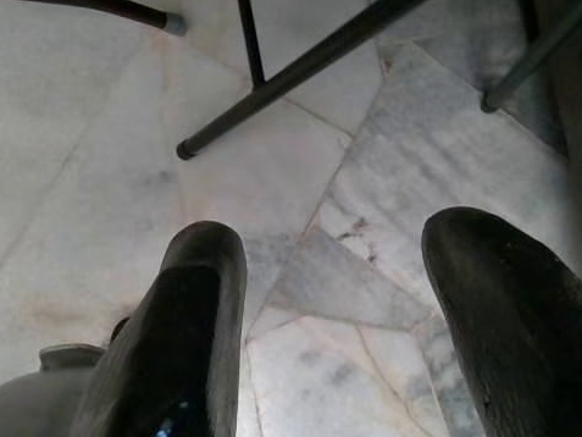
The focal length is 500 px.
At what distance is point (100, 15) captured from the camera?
65.9 centimetres

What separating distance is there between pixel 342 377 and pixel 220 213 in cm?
27.0

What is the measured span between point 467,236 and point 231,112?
19.58 inches

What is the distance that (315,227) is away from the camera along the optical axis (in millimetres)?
657

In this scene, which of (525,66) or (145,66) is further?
(145,66)

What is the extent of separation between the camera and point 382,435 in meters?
0.637

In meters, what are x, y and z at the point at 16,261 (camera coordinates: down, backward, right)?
(0.055, -0.612, -0.347)

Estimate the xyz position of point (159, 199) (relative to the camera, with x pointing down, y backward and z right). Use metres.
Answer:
(-0.024, -0.638, -0.171)

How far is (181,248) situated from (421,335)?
0.620 meters

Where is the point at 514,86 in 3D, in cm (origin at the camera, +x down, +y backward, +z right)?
(-16.6, -62.4, 28.1)

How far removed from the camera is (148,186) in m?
0.638

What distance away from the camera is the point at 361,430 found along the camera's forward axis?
0.638m

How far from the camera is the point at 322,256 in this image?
65.4cm

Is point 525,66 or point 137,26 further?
point 137,26

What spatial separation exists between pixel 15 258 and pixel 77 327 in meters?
0.118

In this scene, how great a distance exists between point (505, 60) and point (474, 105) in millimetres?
82

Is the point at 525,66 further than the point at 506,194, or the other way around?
the point at 506,194

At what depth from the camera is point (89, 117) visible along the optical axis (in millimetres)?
641

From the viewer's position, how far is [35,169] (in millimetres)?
628

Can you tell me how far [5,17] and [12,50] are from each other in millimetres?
46

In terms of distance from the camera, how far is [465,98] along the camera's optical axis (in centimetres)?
69.3
